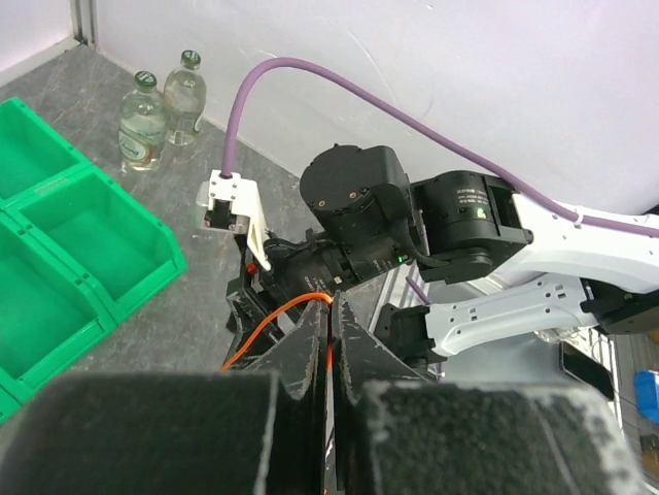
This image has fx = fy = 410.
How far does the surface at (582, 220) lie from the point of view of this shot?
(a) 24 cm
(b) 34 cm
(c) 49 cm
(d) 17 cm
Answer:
b
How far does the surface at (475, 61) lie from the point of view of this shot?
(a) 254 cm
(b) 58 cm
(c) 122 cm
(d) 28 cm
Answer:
b
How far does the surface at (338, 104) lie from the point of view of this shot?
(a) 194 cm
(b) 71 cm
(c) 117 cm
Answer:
b
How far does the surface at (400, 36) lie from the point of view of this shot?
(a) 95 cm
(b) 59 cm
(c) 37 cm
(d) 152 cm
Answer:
b
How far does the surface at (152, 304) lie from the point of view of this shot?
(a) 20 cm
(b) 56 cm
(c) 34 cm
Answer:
b
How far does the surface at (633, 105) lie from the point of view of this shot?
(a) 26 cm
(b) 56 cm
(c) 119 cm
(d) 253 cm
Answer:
b
